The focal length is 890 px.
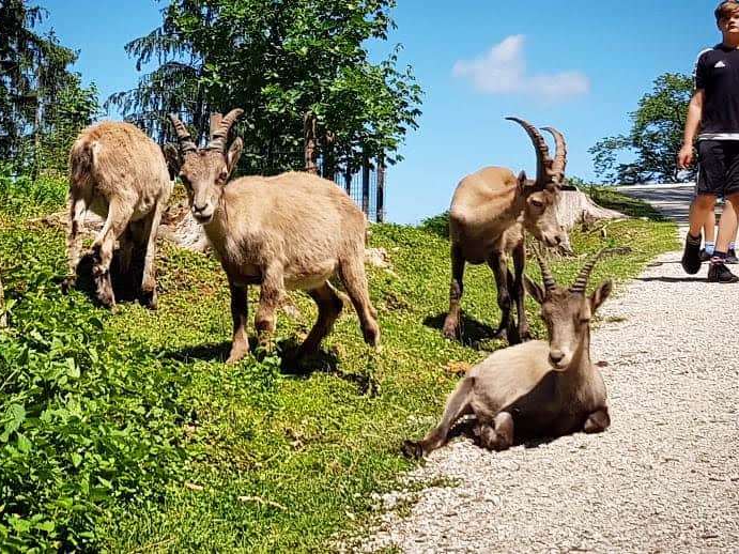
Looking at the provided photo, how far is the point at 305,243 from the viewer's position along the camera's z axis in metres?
8.54

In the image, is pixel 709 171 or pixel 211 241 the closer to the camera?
pixel 211 241

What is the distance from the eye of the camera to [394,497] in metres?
5.72

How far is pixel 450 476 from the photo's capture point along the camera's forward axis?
600 centimetres

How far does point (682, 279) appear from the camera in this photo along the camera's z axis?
12.9 metres

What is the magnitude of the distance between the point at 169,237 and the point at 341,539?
7847mm

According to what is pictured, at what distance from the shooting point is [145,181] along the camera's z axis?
1060cm

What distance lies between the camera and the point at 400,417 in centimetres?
749

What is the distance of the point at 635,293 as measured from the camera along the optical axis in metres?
12.4

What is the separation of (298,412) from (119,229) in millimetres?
4075

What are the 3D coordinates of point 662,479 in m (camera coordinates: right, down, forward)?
(1.78, 1.23, 5.41)

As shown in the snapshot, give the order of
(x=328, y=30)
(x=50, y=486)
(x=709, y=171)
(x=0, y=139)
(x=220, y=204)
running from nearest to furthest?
(x=50, y=486), (x=220, y=204), (x=709, y=171), (x=328, y=30), (x=0, y=139)

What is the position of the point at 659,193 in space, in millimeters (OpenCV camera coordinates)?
(12221, -3540, 37418)

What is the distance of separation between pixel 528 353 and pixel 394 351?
2502 millimetres

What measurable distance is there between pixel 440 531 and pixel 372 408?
2624mm

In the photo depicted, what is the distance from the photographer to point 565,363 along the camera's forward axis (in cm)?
612

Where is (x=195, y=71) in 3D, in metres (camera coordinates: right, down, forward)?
(-5.23, -6.18, 26.55)

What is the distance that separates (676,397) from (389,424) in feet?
7.64

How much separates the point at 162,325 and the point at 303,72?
26.8 ft

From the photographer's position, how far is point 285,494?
5.72 m

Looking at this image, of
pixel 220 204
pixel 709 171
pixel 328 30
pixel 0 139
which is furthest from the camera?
pixel 0 139

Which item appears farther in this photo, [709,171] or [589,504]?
[709,171]

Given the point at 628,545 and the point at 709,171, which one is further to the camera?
the point at 709,171
